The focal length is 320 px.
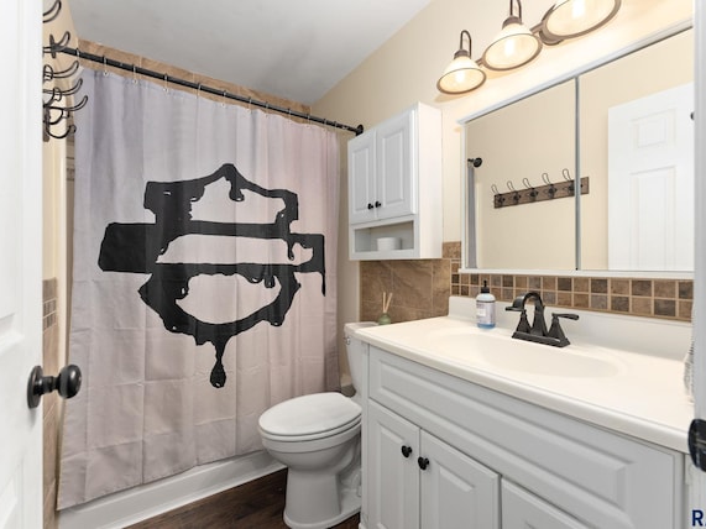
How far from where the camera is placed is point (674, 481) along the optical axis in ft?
1.74

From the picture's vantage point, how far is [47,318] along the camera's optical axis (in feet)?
4.04

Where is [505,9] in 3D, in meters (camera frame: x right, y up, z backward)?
(0.61, 1.02, -1.31)

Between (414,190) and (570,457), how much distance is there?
115cm

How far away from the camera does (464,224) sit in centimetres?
148

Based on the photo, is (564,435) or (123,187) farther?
(123,187)

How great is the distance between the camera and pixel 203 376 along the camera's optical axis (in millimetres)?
1689

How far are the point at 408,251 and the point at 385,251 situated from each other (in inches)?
7.0

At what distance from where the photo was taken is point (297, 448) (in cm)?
135

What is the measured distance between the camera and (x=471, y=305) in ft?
4.73

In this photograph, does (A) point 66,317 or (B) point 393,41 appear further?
(B) point 393,41

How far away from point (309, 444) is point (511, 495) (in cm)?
85

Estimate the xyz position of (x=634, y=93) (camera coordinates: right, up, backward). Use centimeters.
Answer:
(86, 52, -100)

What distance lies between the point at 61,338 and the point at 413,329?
158 cm

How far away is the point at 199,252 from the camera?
1683mm

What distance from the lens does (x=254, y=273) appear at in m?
1.84

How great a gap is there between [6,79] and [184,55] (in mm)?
1933

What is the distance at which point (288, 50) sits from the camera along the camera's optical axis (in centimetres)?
197

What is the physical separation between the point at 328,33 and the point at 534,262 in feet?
5.41

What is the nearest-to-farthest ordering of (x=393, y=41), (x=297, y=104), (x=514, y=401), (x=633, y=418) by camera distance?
(x=633, y=418) < (x=514, y=401) < (x=393, y=41) < (x=297, y=104)

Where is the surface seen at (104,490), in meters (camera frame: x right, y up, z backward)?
(-1.10, -1.00, -1.43)

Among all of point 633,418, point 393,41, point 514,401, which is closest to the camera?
point 633,418

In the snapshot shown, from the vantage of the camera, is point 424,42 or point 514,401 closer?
point 514,401
